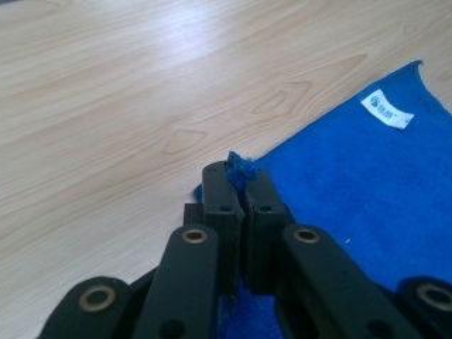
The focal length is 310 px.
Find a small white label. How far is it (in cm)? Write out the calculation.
Position in the image: (393, 116)
Endpoints: (367, 96), (406, 124)
Size in pixels = sqrt((406 - 367)^2 + (124 - 96)^2) = 48 px
Physical size ≈ 3.3 cm
Depth = focal length * physical size / size in pixels = 310 * 3.3 / 48 = 21.3 cm
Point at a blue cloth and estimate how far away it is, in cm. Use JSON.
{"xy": [396, 187], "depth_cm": 18.8}
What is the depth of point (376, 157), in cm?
19.8
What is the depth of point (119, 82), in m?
0.213
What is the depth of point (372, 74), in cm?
25.0
